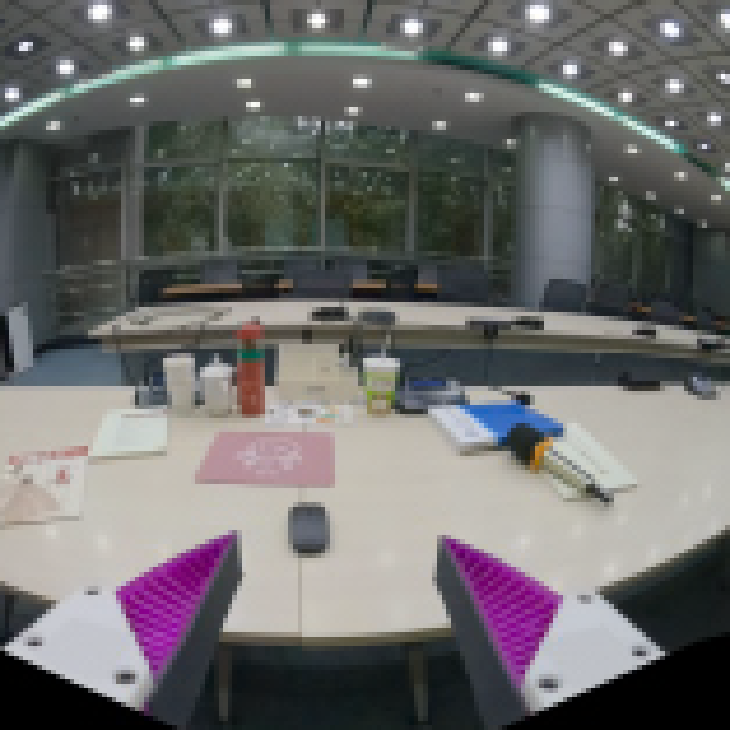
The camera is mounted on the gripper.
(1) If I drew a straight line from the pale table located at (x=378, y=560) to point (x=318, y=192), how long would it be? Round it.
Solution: 550 cm.
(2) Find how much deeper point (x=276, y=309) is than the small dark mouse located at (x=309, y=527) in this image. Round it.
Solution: 201 cm.
